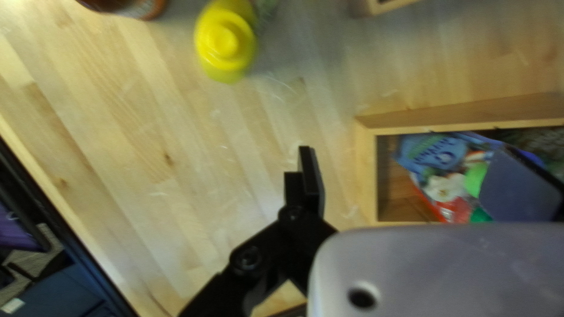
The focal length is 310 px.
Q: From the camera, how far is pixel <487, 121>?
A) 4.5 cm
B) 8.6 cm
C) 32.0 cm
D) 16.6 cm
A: C)
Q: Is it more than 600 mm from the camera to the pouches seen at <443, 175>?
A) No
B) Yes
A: A)
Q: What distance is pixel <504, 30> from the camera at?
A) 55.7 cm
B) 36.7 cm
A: B)
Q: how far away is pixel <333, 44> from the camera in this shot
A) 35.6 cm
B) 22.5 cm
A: A)
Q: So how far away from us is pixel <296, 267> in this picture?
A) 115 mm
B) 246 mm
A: A)
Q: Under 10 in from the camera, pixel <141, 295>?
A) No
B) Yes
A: A)
